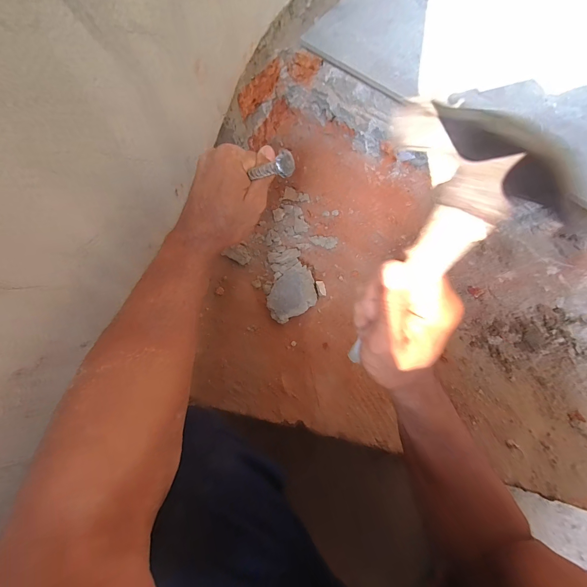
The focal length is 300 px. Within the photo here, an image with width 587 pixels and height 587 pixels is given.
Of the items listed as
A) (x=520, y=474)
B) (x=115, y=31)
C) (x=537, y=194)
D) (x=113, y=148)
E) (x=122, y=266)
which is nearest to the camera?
(x=537, y=194)

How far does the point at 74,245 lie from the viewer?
0.266m

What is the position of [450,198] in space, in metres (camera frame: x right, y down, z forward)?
(0.079, -0.047, 0.150)

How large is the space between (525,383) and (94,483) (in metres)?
0.526

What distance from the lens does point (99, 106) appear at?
24.1cm

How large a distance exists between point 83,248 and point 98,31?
16.8 centimetres

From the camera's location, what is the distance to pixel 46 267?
24.8cm

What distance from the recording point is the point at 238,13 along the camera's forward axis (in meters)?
0.318

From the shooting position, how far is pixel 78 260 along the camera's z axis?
27.6 cm

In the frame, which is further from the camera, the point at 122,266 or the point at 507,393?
the point at 507,393

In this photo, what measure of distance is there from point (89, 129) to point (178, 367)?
20.5cm

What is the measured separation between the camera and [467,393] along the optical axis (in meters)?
0.440

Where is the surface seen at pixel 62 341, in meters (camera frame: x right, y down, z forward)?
(-0.218, 0.045, 0.281)

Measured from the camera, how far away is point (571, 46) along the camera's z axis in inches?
20.76

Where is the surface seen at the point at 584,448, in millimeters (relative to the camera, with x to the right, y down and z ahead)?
(393, 210, 403)

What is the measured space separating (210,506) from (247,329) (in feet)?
0.904

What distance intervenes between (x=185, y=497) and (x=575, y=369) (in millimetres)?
536

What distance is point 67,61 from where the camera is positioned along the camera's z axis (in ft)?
0.682

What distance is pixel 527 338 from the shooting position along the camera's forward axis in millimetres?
451

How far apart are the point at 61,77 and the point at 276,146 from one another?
396 mm

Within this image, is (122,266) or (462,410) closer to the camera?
(122,266)

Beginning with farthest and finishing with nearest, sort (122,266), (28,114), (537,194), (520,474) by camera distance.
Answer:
(520,474), (122,266), (28,114), (537,194)

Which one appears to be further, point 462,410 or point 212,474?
point 462,410
